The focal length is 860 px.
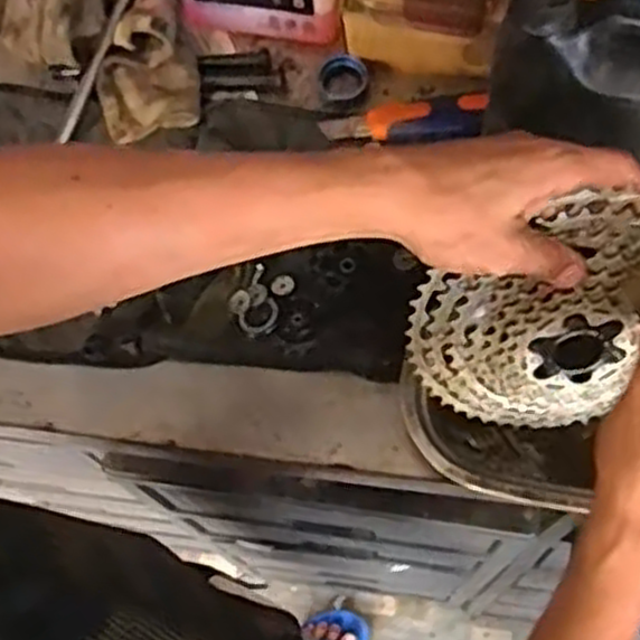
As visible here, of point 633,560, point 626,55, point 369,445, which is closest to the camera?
point 633,560

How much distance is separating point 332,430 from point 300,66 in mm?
302

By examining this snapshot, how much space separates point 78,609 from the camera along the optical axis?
0.338 metres

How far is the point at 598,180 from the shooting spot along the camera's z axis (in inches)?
17.27

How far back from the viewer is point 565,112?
1.802 feet

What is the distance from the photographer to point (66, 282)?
16.07 inches

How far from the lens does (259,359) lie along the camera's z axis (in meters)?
0.630

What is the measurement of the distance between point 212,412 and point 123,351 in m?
0.075

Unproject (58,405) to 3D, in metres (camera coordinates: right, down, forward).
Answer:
(-0.183, 0.064, 0.633)

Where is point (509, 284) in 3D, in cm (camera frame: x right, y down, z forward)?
(10.9, -1.9, 48.5)

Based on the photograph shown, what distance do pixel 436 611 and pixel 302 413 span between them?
0.826 metres

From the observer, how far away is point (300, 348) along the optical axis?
625 millimetres

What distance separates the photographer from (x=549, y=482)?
56.6 cm

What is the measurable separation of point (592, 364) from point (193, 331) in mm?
291

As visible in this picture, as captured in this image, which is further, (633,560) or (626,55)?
(626,55)

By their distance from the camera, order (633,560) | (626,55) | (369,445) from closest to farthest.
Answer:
1. (633,560)
2. (626,55)
3. (369,445)

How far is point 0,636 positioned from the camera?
29.6cm

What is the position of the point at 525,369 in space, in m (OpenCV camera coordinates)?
(0.127, 0.031, 0.517)

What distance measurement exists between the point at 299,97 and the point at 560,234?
312 millimetres

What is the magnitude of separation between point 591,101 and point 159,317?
33.4 centimetres

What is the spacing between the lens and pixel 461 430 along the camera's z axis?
594 mm

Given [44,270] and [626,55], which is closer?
[44,270]
